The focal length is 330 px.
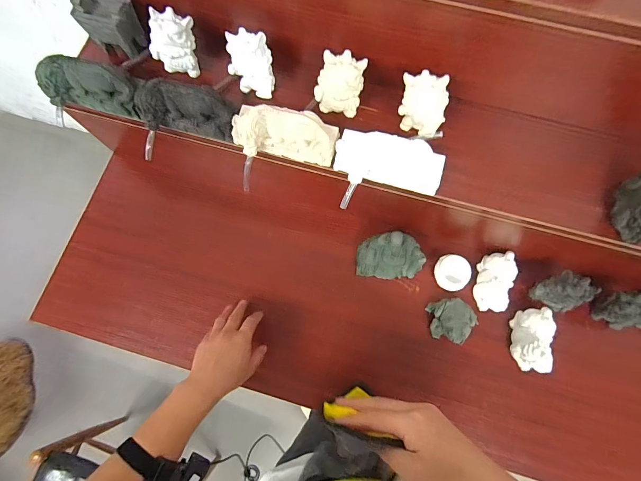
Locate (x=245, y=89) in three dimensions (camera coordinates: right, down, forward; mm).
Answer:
(-134, -271, 599)

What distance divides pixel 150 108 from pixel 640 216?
30.31 inches

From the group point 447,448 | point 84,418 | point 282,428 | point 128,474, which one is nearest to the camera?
point 447,448

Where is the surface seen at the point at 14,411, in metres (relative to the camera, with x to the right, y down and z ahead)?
(-1.346, 0.750, 1.463)

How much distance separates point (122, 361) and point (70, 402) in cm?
29.9

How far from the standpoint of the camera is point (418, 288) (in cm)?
68.8

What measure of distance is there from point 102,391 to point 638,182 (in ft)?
7.019

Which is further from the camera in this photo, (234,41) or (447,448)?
(234,41)

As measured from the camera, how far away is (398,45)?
560 mm

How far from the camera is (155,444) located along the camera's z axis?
448 mm

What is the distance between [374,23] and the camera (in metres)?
0.545

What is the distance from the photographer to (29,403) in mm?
1524

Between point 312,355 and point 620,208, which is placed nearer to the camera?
point 620,208

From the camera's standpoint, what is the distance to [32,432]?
157.8 cm

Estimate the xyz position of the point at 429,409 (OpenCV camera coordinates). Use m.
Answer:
(0.118, 0.182, 0.359)

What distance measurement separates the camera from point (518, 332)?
0.644 metres

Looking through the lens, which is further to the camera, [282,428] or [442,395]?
[282,428]

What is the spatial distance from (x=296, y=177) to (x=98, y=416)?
1712 mm

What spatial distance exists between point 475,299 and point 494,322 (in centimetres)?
5.5

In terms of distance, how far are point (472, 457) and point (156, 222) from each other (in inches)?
28.53

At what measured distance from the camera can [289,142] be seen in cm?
53.7

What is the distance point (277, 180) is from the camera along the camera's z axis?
2.556ft

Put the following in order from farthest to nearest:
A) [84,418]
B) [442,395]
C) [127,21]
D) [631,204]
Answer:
[84,418] > [442,395] > [127,21] > [631,204]
